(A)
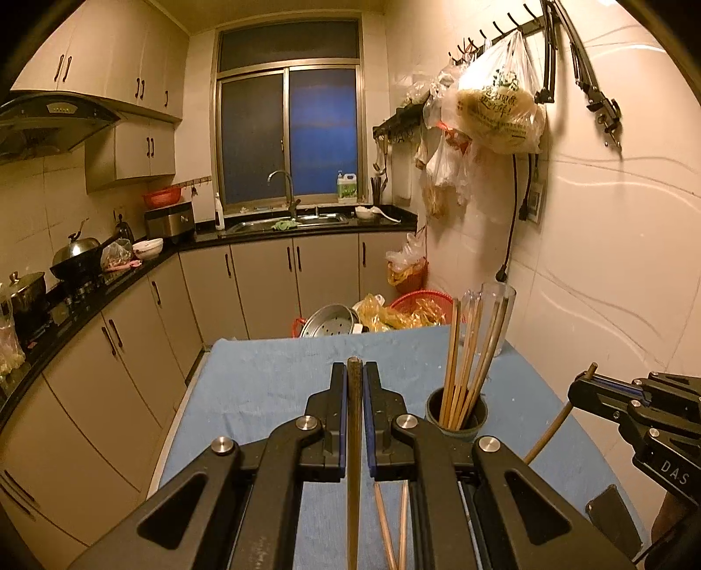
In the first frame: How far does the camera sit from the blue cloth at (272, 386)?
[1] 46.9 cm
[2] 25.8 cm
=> [1] 46.9 cm
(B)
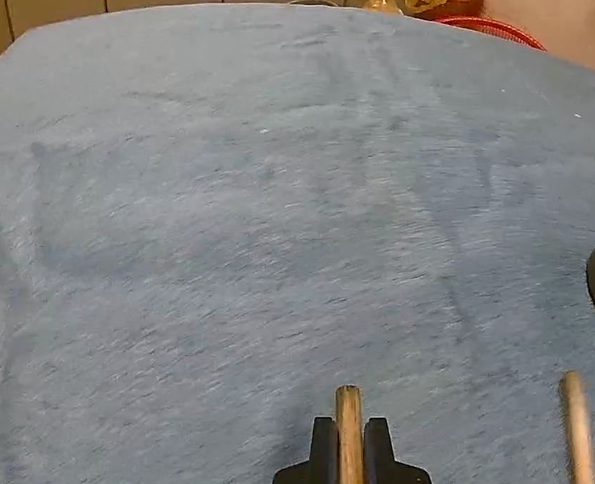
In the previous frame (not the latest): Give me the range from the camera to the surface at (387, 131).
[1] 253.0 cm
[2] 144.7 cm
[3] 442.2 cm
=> [2] 144.7 cm
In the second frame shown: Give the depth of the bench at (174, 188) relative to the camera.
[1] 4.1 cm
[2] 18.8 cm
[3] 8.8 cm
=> [2] 18.8 cm
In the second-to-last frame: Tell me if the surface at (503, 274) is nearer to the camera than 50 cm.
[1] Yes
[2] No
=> [2] No
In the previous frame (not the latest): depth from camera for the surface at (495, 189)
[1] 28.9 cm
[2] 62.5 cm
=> [2] 62.5 cm
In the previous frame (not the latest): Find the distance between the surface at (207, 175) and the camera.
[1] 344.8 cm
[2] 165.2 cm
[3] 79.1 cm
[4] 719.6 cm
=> [2] 165.2 cm
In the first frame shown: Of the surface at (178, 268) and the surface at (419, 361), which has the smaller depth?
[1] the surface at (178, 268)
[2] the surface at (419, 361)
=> [2] the surface at (419, 361)
